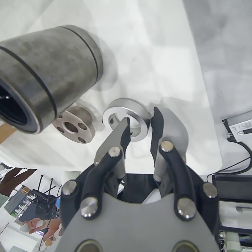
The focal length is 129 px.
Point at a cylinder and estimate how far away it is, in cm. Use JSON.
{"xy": [43, 71], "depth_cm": 6.2}
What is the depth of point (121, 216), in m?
0.05
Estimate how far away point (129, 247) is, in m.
0.04
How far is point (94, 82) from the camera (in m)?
0.11
